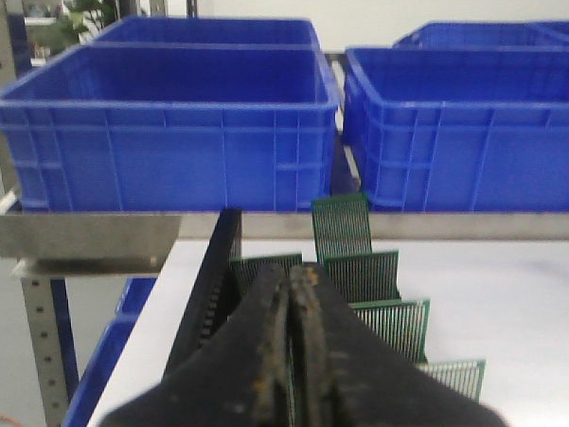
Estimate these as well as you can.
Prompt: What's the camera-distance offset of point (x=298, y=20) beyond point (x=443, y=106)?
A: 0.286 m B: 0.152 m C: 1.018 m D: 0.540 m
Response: D

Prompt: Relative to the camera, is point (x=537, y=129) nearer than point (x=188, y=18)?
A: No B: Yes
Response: B

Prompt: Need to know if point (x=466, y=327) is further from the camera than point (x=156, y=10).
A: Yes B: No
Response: B

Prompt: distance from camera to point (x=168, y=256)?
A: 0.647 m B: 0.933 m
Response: A

